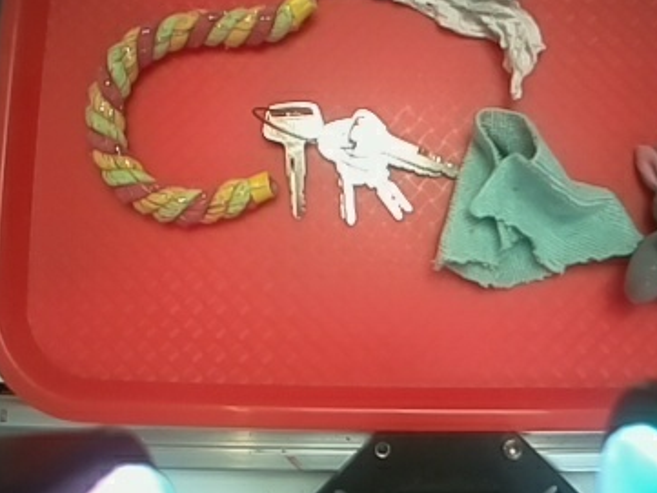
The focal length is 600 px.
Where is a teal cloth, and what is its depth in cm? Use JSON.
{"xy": [530, 206], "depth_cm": 27.6}
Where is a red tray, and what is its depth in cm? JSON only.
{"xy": [401, 359], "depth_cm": 28.9}
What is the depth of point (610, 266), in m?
0.292
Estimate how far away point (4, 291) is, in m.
0.278
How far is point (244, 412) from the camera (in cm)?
27.3
